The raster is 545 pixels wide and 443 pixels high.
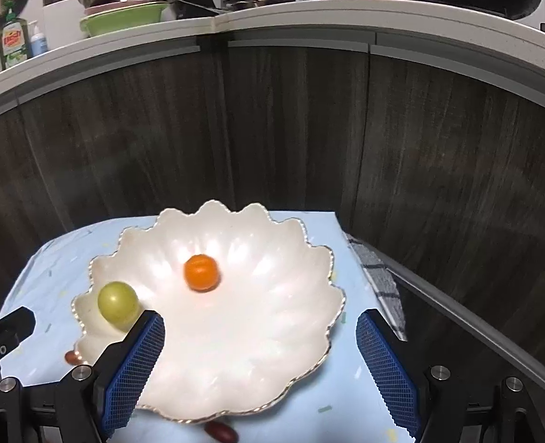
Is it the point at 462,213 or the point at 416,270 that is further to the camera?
the point at 416,270

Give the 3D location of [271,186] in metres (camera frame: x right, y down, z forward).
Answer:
(-0.001, -0.076, 0.635)

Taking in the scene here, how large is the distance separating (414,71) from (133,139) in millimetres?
527

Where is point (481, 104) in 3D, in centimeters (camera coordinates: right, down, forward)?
(23.3, -13.3, 24.1)

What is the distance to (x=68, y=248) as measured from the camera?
16.23 inches

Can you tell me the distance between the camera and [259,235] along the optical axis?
1.230 ft

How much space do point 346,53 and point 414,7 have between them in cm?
13.7

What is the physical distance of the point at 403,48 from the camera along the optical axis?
0.940 feet

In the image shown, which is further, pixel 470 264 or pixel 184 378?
pixel 470 264

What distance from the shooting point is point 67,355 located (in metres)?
0.25

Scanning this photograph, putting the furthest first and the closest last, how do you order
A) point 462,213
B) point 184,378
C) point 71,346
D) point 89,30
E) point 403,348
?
point 89,30 → point 462,213 → point 71,346 → point 184,378 → point 403,348

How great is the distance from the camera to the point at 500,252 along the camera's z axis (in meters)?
0.28

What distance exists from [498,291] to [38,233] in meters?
0.83

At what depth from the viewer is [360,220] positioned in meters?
0.47

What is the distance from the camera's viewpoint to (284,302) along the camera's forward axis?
1.067 feet

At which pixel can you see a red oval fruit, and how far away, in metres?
[221,433], 0.200 metres

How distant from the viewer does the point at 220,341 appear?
28.8cm

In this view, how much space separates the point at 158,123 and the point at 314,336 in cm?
52.5
